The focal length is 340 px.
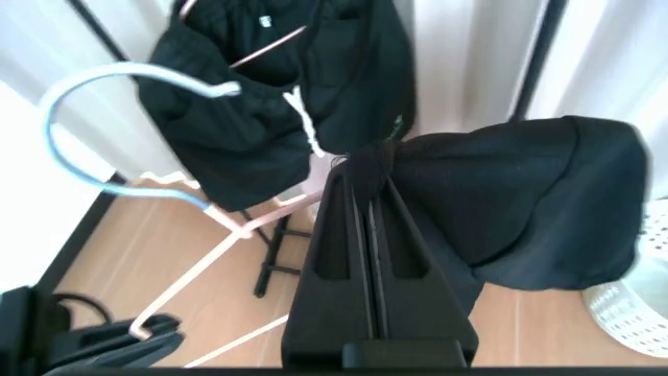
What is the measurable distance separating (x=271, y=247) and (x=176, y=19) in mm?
1059

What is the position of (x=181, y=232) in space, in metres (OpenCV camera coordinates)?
(-0.694, 0.208, 1.563)

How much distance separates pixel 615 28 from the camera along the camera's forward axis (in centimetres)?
53.9

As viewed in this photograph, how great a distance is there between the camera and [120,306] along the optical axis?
4.520 feet

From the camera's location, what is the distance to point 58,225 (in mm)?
1436

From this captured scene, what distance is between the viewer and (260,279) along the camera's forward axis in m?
1.328

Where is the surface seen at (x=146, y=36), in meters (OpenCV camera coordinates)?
(-0.432, -0.360, 0.785)

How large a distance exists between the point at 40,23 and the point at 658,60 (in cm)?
136.9

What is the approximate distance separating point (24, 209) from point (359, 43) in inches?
59.25

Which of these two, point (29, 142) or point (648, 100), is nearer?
point (648, 100)

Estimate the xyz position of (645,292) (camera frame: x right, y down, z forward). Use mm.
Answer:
(981, 325, 1014)

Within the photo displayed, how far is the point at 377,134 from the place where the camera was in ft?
2.362

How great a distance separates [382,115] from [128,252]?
4.617ft

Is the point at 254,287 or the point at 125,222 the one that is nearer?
the point at 254,287

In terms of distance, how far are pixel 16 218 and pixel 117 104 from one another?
0.656 metres

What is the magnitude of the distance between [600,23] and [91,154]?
6.190 feet

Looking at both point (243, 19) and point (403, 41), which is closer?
point (243, 19)

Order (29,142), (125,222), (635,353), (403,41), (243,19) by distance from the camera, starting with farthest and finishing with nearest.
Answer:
1. (125,222)
2. (29,142)
3. (635,353)
4. (403,41)
5. (243,19)

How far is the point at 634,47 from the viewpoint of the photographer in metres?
0.542

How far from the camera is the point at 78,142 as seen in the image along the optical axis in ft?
4.972

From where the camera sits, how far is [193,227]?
1568 mm

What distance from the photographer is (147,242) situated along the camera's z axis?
155.3cm

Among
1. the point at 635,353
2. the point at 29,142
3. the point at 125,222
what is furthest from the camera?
the point at 125,222
